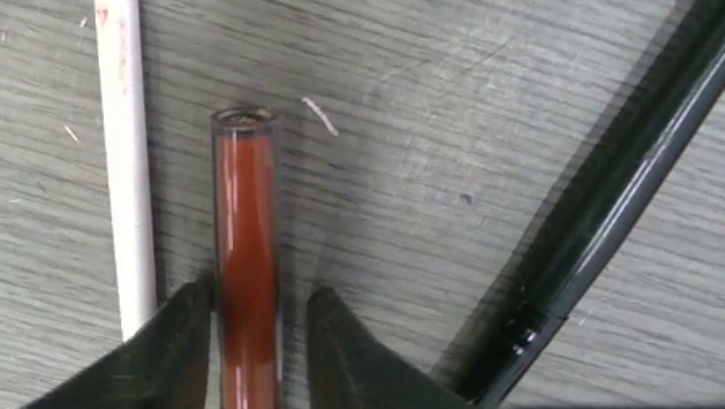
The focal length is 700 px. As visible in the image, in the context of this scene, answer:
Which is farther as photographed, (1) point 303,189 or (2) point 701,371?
(2) point 701,371

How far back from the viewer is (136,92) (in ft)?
0.417

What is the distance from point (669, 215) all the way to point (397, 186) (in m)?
0.055

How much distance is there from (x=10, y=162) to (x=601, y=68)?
0.377ft

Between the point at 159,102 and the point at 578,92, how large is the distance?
0.259ft

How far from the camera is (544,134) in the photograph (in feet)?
0.458

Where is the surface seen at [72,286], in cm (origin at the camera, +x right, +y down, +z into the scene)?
(-6.3, 1.8, 14.4)

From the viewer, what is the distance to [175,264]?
14.4 cm

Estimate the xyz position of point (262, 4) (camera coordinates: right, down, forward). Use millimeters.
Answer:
(-18, -36, 126)

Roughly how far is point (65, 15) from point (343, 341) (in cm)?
7.8

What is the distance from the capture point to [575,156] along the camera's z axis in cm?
14.2

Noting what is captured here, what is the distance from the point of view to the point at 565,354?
6.28 inches

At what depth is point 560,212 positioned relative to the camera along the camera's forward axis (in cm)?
14.6

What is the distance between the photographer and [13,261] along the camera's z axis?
14.1 centimetres

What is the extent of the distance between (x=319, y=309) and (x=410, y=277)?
0.029 meters

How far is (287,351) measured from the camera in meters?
0.154

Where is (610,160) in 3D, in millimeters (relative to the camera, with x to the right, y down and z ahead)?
(45, -8, 137)

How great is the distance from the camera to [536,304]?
0.144 meters

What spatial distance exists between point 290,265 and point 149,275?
0.097 ft

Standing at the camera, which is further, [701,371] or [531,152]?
[701,371]

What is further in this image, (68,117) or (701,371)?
(701,371)
